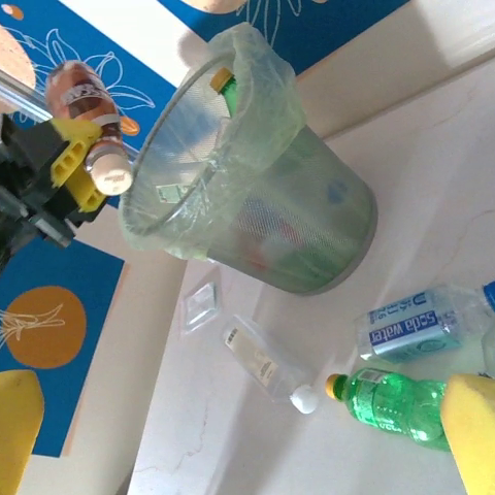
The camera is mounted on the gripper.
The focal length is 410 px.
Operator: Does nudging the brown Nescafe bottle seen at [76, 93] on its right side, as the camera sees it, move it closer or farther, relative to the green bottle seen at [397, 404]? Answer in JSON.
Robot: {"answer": "farther"}
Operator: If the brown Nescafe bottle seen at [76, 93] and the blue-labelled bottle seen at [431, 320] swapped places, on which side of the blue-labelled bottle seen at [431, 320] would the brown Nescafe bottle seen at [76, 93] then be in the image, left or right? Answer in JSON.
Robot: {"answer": "right"}
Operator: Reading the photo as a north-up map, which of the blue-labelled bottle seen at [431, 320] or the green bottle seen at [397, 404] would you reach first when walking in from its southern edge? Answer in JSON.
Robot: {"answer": "the green bottle"}
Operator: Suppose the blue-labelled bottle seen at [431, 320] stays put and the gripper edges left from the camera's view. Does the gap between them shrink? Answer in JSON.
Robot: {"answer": "no"}
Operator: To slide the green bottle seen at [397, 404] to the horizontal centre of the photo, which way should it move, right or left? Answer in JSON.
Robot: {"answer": "left"}
